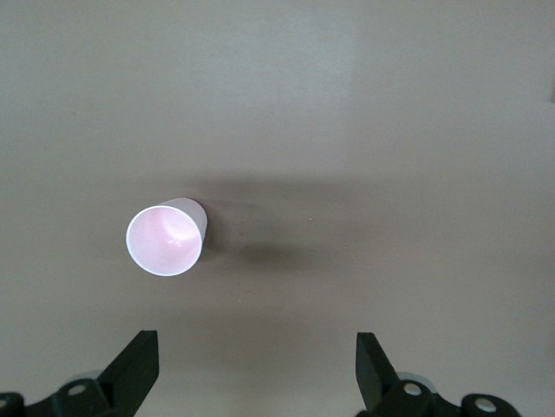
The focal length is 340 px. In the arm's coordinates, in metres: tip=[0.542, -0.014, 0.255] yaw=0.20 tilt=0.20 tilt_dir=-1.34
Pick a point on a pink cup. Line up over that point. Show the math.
Pink cup: at (165, 236)
Where the gripper would land: (270, 201)
Error right in the image ≈ -0.128 m
Error up in the image ≈ -0.036 m
Image right, in the arm's axes = (cos(yaw), sin(yaw)) = (cos(0.20), sin(0.20)) = (0.980, 0.199)
Image up, in the arm's axes = (-sin(yaw), cos(yaw)) = (-0.199, 0.980)
Move = error right * image right + error up * image up = -0.128 * (0.980, 0.199) + (-0.036) * (-0.199, 0.980) = (-0.118, -0.061) m
Target = tip + move = (0.542, -0.014) + (-0.118, -0.061) = (0.424, -0.075) m
Length of the move = sqrt((-0.118)^2 + (-0.061)^2) = 0.133 m
Lined up before the move (within 0.02 m)? 0.133 >= 0.02, so no
